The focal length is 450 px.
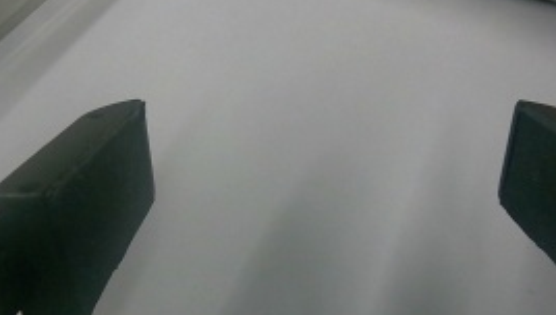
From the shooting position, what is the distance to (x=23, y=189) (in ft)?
0.229

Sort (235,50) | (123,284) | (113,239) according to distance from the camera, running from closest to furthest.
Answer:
1. (113,239)
2. (123,284)
3. (235,50)

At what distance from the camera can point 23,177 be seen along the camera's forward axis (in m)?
0.073

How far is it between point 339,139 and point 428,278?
51mm

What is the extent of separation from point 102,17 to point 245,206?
0.111 meters

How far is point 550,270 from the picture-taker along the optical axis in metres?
0.119

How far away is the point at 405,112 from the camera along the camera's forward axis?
0.150 m

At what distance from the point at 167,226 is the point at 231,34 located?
0.082 meters

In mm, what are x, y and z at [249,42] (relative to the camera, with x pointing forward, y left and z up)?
(174, 11, 45)

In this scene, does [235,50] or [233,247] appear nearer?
[233,247]

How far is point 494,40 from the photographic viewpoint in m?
0.162

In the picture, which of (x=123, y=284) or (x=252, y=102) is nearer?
(x=123, y=284)

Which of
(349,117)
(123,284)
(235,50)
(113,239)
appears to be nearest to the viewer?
(113,239)

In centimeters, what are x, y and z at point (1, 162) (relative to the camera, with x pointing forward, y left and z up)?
(15.7, 9.4, -0.2)

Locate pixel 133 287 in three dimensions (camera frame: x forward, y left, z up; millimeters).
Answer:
(130, 40, -36)

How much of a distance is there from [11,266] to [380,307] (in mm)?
87

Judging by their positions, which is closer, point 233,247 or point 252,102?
point 233,247

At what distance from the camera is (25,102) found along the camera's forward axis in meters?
0.170

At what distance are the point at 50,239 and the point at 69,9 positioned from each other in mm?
156

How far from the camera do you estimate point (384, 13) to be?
0.573ft

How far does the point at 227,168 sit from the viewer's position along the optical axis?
146 millimetres

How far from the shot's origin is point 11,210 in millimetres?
69
